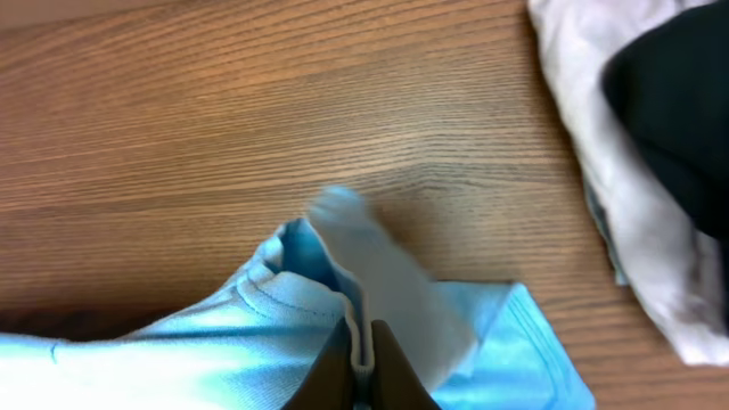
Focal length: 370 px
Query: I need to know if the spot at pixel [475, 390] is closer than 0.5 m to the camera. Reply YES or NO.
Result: YES
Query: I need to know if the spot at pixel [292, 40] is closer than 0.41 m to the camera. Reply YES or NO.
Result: YES
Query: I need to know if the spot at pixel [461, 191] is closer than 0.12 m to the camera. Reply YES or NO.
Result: NO
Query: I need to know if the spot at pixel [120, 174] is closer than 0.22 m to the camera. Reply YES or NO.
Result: NO
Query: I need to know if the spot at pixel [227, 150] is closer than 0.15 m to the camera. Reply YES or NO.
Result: NO
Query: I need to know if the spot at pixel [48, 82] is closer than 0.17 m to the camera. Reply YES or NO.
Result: NO
